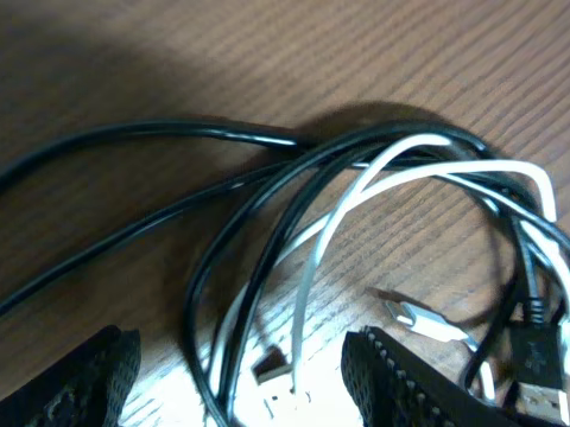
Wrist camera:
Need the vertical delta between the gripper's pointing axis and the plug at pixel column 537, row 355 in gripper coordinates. Down: 2.7 centimetres
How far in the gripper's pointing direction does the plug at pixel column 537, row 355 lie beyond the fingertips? About 2.4 centimetres
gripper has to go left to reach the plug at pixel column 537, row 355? Nope
